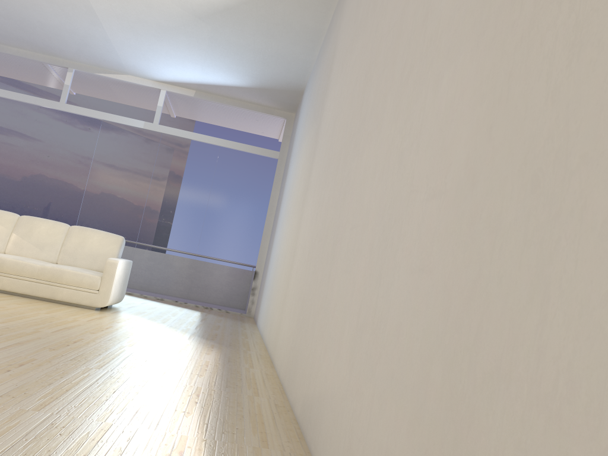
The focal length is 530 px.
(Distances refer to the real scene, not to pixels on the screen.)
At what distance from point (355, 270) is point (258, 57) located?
5723 mm

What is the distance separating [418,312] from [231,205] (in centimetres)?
784

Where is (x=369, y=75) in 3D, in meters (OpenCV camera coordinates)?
(0.33, -0.77, 2.64)

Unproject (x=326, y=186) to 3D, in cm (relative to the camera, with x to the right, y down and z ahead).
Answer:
(14, -26, 333)

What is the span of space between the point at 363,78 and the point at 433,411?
2074 millimetres

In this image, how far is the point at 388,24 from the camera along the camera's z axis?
2434 mm

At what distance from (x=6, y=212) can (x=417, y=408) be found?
20.4ft

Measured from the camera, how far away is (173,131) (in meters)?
8.90

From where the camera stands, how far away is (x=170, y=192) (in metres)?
8.83

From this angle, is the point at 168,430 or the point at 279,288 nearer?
the point at 168,430

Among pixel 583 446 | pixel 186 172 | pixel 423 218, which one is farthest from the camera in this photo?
pixel 186 172

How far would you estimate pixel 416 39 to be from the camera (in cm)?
185

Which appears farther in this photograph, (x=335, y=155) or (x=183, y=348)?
(x=183, y=348)

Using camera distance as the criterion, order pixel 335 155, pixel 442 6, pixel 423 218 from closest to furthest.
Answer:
1. pixel 423 218
2. pixel 442 6
3. pixel 335 155

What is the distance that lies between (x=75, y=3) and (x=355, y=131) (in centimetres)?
554

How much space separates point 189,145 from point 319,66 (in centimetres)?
368

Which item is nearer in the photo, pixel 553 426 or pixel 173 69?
pixel 553 426

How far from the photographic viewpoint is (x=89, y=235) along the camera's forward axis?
6182mm

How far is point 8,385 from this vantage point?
89.4 inches

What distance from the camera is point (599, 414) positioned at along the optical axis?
0.62m

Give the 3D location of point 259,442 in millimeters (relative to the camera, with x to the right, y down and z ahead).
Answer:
(-182, 881, 2162)

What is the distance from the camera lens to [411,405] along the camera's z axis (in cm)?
119

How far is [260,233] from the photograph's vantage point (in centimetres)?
897
